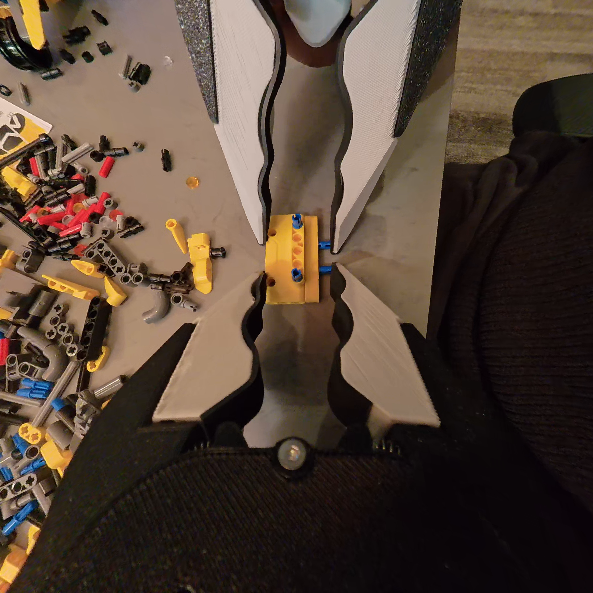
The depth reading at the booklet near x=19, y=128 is 20.2 centimetres.
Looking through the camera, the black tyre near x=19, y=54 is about 19.7 centimetres away.
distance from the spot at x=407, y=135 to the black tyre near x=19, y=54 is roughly 30.8 centimetres
